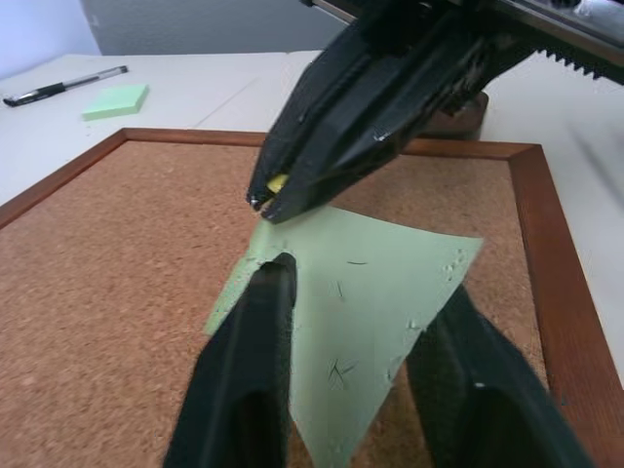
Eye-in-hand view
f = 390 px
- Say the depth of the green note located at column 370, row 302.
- 9.4 centimeters
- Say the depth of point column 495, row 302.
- 13.7 centimeters
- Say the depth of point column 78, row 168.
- 25.4 centimeters
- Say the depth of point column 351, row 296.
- 10.1 centimeters
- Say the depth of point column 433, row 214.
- 18.2 centimeters
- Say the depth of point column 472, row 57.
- 10.0 centimeters
